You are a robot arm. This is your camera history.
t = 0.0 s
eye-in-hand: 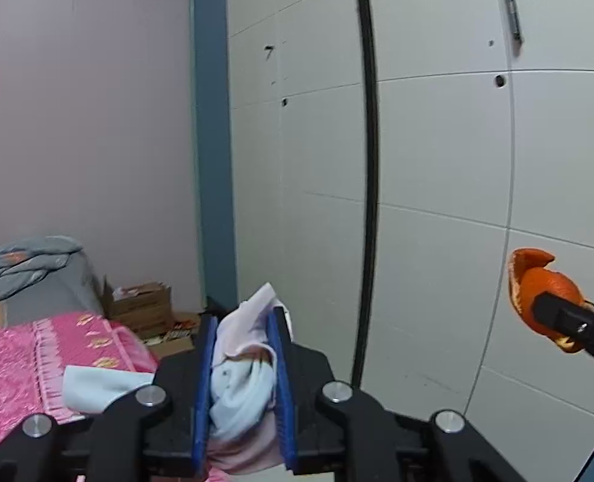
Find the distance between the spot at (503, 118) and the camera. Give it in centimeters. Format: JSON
{"estimate_cm": 63}

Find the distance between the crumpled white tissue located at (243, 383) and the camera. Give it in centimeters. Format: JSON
{"estimate_cm": 10}

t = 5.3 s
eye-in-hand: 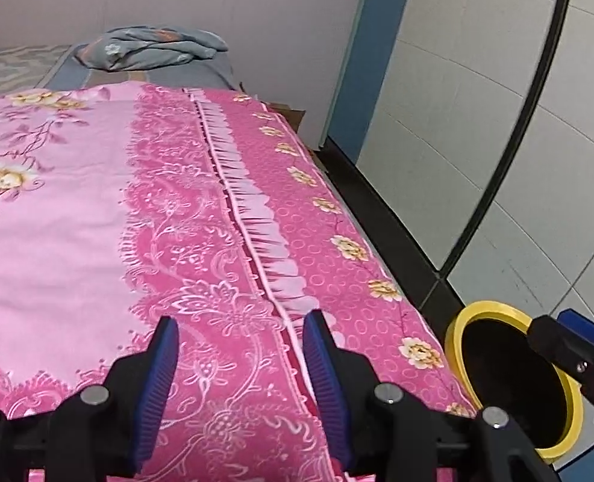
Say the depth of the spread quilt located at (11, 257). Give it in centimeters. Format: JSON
{"estimate_cm": 28}

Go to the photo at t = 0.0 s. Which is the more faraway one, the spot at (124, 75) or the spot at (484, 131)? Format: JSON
{"estimate": "spot at (124, 75)"}

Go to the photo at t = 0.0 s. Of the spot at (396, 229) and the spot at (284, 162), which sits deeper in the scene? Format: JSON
{"estimate": "spot at (284, 162)"}

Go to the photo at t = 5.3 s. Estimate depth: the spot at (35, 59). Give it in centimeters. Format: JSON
{"estimate_cm": 101}

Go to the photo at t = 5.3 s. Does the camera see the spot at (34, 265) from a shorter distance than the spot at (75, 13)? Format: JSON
{"estimate": true}

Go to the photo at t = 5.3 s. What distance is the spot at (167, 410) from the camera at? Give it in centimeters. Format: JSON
{"estimate_cm": 22}

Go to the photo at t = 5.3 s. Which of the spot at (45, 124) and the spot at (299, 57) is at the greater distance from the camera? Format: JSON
{"estimate": "spot at (299, 57)"}

